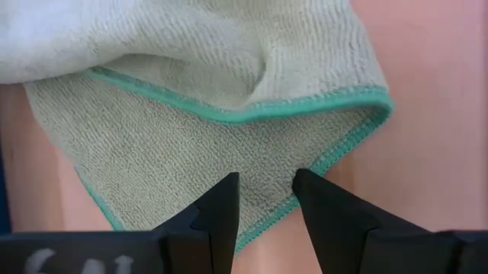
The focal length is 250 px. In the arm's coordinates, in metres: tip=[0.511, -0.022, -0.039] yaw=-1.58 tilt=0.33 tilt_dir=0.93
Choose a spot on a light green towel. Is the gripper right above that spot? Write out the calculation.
Light green towel: pixel (229, 144)
Spot straight below the gripper: (271, 178)
Gap right in the picture ≈ -0.021 m
Gap up in the picture ≈ 0.016 m
Picture right, in the arm's axes = (cos(yaw), sin(yaw)) = (cos(-1.58), sin(-1.58)) = (-0.009, -1.000)
Picture up, in the arm's axes = (-sin(yaw), cos(yaw)) = (1.000, -0.009)
Move = gap right × picture right + gap up × picture up = -0.021 × (-0.009, -1.000) + 0.016 × (1.000, -0.009) = (0.016, 0.021) m
Goal = tip + move = (0.511, -0.022) + (0.016, 0.021) = (0.527, -0.001) m
Length of the move = √(0.016² + 0.021²) = 0.026 m
Lined up (within 0.02 m)? 0.026 ≥ 0.02, so no
